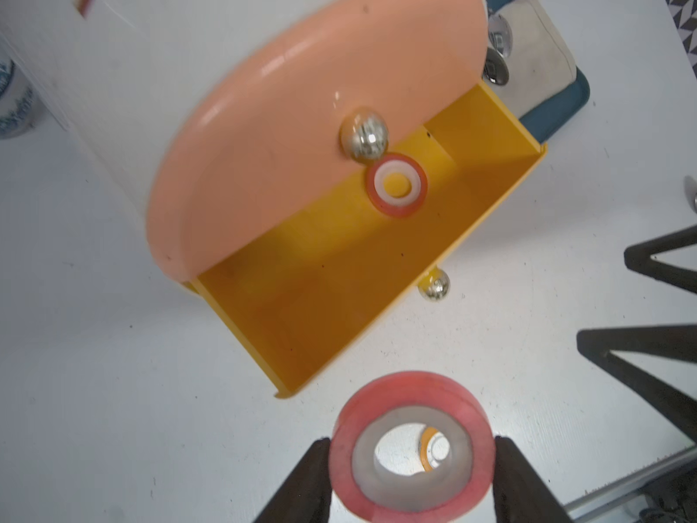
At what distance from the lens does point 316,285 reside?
0.254m

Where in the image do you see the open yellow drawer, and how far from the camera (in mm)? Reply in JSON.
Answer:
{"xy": [317, 313], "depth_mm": 246}

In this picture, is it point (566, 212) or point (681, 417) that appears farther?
point (566, 212)

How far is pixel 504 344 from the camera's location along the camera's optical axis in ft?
1.067

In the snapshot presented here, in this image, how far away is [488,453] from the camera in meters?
0.076

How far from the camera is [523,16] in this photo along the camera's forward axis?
0.412m

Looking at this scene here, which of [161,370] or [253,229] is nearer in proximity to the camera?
[253,229]

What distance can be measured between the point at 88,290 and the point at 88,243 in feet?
0.152

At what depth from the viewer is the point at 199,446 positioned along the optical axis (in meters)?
0.305

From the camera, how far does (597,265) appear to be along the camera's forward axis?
0.347 m

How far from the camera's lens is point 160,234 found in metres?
0.133

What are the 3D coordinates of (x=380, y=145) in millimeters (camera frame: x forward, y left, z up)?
(144, -17, 52)

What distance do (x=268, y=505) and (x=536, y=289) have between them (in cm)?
37.9

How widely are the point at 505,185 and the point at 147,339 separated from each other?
1.193 ft

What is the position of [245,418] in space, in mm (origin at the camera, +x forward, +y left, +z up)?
(310, 101, -150)

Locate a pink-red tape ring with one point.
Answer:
[407, 389]

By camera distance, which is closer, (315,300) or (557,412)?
(315,300)

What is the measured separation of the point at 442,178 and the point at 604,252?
0.279m

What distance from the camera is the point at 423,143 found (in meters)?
0.282
